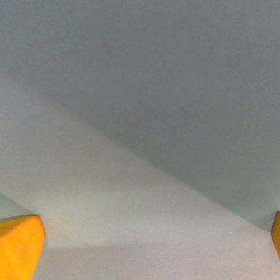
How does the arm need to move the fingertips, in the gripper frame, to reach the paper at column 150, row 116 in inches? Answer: 0.1 inches to the left / 1.8 inches up / 0.0 inches forward
